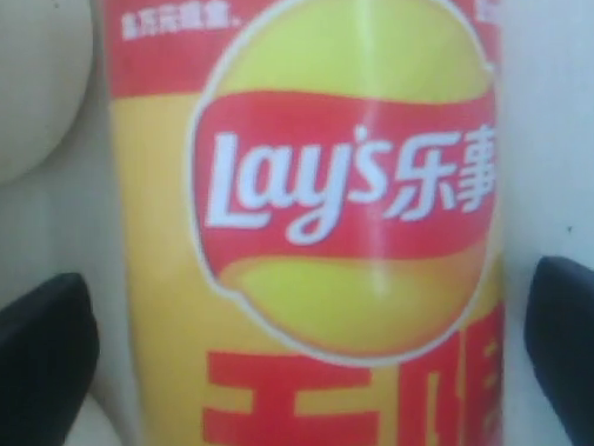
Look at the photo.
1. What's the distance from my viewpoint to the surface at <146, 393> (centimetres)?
The depth is 9.0 cm.
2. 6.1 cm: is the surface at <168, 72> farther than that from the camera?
yes
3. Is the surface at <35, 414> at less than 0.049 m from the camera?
no
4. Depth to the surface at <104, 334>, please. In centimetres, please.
I'd estimate 10.3 cm.
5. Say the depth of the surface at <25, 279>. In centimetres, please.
19.5 cm, roughly.
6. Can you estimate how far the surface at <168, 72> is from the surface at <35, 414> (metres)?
Best guess: 0.049 m.
